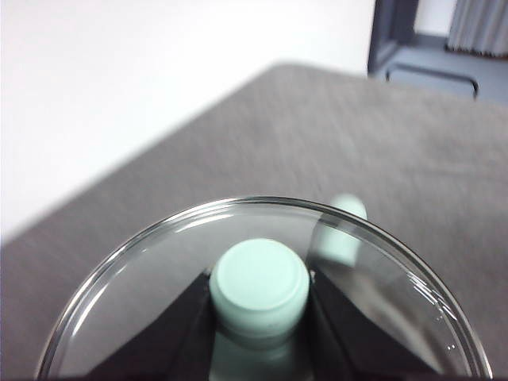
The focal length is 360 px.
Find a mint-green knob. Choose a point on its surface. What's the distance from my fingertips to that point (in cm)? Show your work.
Where the fingertips would meet: at (262, 277), depth ≈ 12.3 cm
Mint-green knob: at (259, 277), depth ≈ 10.5 cm
Forward = object depth - fingertip depth = 10.5 - 12.3 = -1.8 cm
Right of the fingertips ≈ -0.1 cm
Down from the fingertips ≈ -0.4 cm
Straight-line distance = √(forward² + right² + down²) = √((-1.8)² + (-0.1)² + (-0.4)²) = 1.8 cm
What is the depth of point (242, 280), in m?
0.104
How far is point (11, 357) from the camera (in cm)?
32.7
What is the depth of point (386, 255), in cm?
17.6
